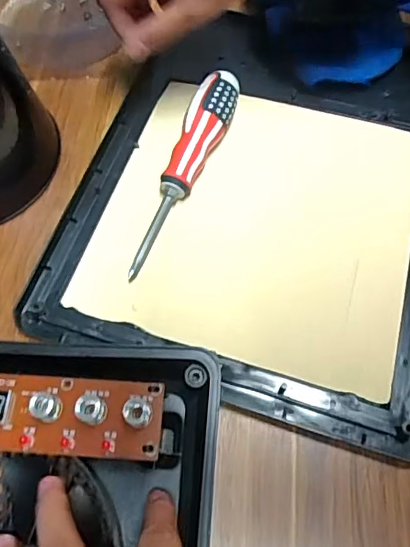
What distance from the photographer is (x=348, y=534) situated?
0.312 meters

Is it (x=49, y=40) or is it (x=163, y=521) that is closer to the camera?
(x=163, y=521)

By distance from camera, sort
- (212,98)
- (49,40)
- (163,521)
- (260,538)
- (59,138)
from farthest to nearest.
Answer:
(49,40)
(59,138)
(212,98)
(260,538)
(163,521)

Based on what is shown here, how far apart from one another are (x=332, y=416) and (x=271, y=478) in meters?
0.052

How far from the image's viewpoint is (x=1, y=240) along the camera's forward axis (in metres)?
0.390

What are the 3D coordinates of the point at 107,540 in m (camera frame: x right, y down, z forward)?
(-0.051, 0.135, 0.280)

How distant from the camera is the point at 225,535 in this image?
31.3 cm

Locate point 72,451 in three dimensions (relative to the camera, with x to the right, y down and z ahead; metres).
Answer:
(-0.071, 0.092, 0.282)

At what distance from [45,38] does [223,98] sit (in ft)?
0.704

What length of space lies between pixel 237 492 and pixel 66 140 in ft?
0.989

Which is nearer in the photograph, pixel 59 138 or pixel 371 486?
pixel 371 486

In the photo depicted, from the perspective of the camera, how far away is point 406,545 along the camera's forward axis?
308mm

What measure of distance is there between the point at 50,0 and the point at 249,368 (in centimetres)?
43.4

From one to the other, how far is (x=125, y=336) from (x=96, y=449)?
8.2 cm

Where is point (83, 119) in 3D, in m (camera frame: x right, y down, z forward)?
(-0.108, -0.137, 0.436)

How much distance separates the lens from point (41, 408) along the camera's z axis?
278mm

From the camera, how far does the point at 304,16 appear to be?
37.2 cm

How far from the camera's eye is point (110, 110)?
1.432 ft

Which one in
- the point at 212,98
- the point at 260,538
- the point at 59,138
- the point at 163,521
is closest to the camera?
the point at 163,521

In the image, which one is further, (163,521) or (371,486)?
(371,486)

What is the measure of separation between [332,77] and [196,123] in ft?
0.445

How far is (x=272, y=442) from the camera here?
33.1 cm

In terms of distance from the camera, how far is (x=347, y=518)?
31.5 cm
